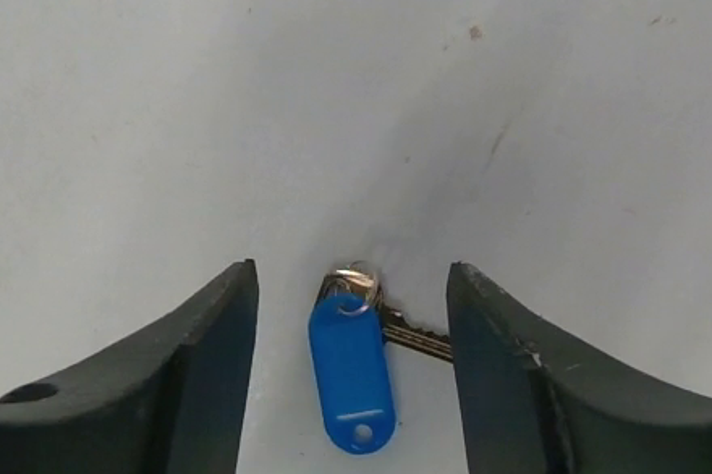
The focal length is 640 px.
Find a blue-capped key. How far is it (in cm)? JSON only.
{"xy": [355, 389], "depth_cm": 18.9}
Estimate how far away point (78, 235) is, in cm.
20.8
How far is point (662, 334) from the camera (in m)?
0.19
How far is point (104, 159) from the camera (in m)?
0.21
